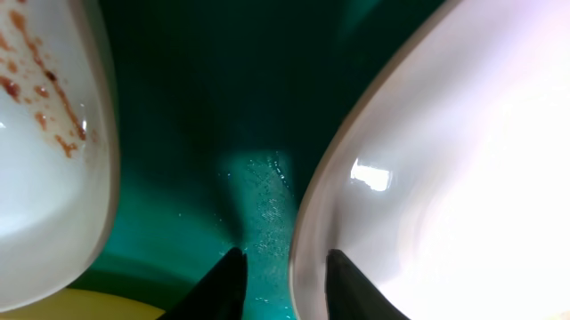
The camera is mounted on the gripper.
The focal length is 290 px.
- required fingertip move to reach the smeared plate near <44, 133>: Left by 5.9 centimeters / up by 4.7 centimeters / back by 0.4 centimeters
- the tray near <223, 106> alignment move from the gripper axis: Left by 1.5 centimeters / up by 5.2 centimeters
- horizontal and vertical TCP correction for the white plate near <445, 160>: Right by 4.5 centimeters / up by 3.7 centimeters
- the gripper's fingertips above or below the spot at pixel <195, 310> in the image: Above
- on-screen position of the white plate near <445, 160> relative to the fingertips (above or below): Above
